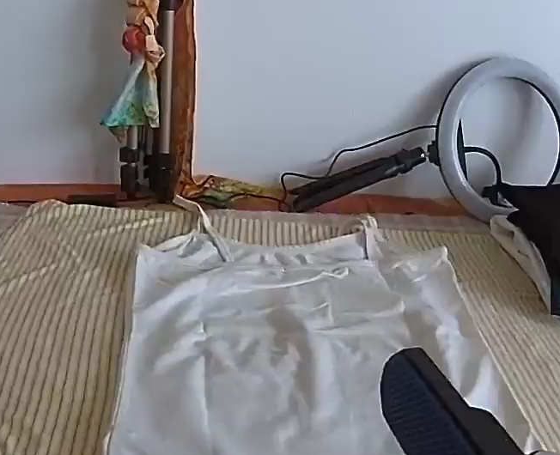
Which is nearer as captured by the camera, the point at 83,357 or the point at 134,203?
the point at 83,357

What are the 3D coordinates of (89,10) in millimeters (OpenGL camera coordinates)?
(-250, 298, -647)

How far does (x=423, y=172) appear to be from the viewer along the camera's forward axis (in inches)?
32.48

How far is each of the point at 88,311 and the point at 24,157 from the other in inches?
14.32

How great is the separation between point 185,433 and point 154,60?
0.46 metres

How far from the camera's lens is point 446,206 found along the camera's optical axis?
0.82 meters

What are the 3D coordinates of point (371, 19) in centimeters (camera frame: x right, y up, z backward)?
(14.0, 28.8, -70.6)

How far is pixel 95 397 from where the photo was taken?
0.40 m

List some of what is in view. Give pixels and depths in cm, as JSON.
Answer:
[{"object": "striped yellow cloth", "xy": [2, 360], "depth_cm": 41.8}]

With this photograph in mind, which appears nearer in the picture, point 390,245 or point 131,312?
point 131,312

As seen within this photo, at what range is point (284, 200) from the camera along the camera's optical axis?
30.32 inches

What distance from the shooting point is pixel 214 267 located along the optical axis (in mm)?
574

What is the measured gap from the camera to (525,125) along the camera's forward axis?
804mm

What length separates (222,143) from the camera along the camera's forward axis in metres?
0.77

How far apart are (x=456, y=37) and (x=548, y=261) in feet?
1.17

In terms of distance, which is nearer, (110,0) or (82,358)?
(82,358)

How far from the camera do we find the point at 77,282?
0.54 metres

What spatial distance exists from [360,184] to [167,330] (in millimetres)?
391
